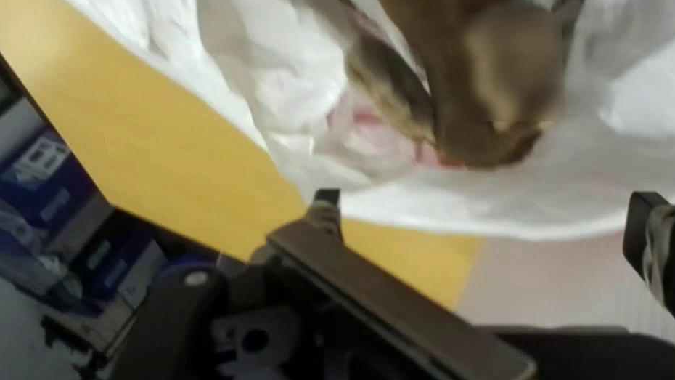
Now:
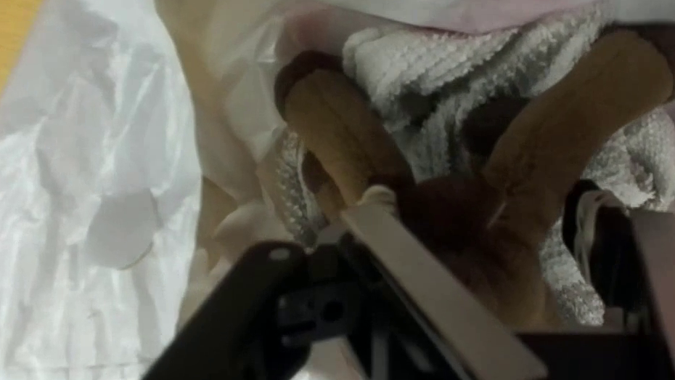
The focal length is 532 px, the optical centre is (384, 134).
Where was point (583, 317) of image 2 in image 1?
out of view
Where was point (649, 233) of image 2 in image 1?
on the gripper
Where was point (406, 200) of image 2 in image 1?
moved
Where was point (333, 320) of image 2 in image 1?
on the gripper
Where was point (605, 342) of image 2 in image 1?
on the gripper
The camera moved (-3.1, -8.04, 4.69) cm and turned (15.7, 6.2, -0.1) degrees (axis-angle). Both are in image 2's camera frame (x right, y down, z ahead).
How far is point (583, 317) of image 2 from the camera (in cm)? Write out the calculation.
In image 1: out of view, so can't triangulate
Estimated depth ~ 20.8 cm
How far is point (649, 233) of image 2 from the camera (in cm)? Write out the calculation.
In image 1: it moves with the camera, so can't triangulate
Estimated depth ~ 12.0 cm
